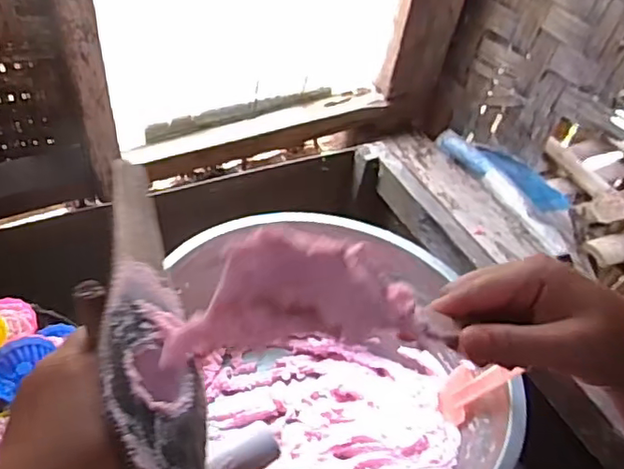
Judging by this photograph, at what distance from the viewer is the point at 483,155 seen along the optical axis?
0.943 m

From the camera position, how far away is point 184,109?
2.786 feet

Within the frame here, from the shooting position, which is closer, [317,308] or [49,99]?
[317,308]

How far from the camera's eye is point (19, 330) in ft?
1.596

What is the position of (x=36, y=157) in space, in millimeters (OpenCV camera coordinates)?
(-404, -113, 795)

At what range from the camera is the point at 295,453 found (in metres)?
0.673

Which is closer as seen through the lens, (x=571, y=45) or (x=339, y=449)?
(x=339, y=449)

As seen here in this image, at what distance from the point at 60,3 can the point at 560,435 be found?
697mm

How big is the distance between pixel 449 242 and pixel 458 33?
35.5 cm

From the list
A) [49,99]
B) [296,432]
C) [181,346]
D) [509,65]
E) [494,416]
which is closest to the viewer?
[181,346]

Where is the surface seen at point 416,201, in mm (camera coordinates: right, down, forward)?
(121, -33, 786)

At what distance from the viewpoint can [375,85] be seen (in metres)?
0.977

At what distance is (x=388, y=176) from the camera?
2.687 ft

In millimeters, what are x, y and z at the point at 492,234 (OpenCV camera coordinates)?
(235, 10, 876)

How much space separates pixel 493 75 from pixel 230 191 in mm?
404

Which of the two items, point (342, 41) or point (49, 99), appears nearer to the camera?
point (49, 99)

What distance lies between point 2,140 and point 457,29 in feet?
2.205

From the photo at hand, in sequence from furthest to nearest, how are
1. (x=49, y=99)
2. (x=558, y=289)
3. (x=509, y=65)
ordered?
(x=509, y=65) → (x=49, y=99) → (x=558, y=289)

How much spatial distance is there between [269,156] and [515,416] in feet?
1.983

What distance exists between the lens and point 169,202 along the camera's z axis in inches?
30.91

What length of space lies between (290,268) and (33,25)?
0.628m

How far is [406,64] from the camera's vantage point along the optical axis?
93.1 centimetres

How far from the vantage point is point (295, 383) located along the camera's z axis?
75.6 cm
